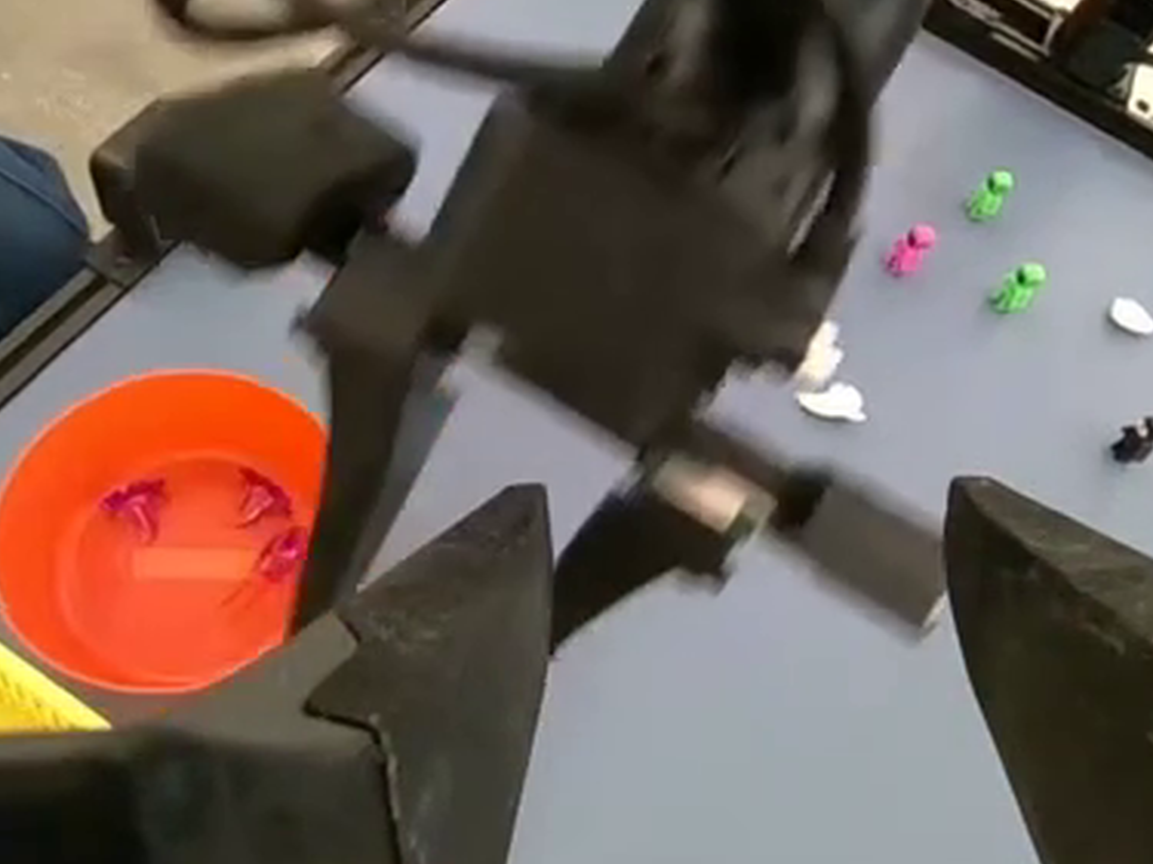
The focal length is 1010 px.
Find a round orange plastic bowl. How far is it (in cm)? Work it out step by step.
Location: (142, 594)
Endpoints: (109, 686), (188, 373)
Size in pixels = sqrt((188 - 109)^2 + (686 - 373)^2) = 323 px
Actual size ≈ 11.2 cm
Distance from the camera = focal length * actual size / size in pixels = 1010 * 11.2 / 323 = 35.0 cm
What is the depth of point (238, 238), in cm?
19.6
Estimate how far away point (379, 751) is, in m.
0.06
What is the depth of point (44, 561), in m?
0.35
